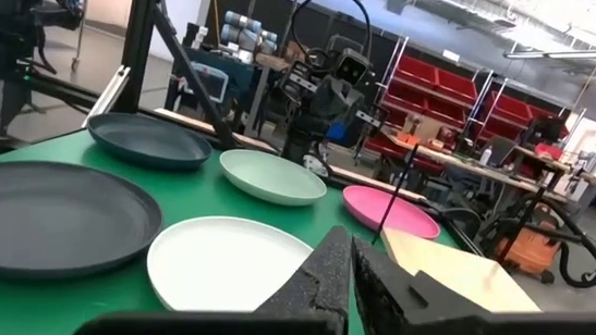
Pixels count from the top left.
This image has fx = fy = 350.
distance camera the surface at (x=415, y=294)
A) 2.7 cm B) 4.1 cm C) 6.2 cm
C
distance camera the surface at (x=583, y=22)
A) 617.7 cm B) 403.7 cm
B
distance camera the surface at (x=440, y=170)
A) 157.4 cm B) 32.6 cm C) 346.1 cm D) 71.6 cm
C
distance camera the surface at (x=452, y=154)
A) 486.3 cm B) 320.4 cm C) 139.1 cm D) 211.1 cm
B
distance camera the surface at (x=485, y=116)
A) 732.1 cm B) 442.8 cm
B
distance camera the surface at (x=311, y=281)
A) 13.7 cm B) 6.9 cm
B
